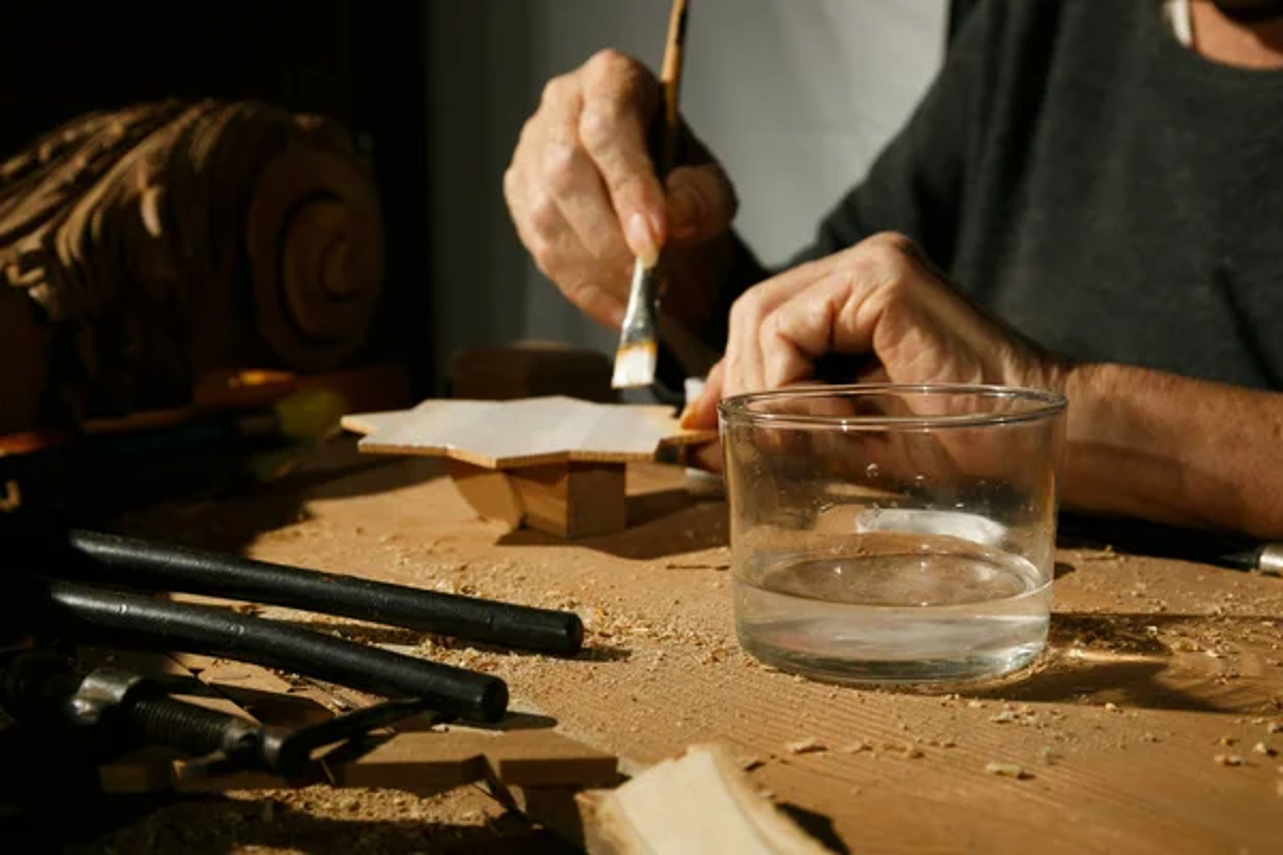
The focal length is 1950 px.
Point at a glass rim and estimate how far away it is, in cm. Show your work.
Location: (892, 422)
Edges: (717, 409), (1068, 405)
Span in the image = √((1068 - 717)² + (409 - 405)²) = 351 px
Real span ≈ 9.0 cm
Distance = focal length · real span / span in the image = 1950 · 9.0 / 351 = 50.0 cm
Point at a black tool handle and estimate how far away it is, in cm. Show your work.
Location: (328, 595)
Edges: (71, 543), (580, 638)
Span in the image = √((580 - 71)² + (638 - 543)²) = 518 px
Real span ≈ 13.4 cm
Distance = focal length · real span / span in the image = 1950 · 13.4 / 518 = 50.4 cm
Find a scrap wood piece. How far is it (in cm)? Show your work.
Location: (364, 770)
Edges: (103, 766), (616, 770)
Span in the image = √((616 - 103)² + (770 - 766)²) = 513 px
Real span ≈ 11.2 cm
Distance = focal length · real span / span in the image = 1950 · 11.2 / 513 = 42.6 cm
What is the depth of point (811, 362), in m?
0.630
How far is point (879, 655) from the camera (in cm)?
46.8
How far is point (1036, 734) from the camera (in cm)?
44.9
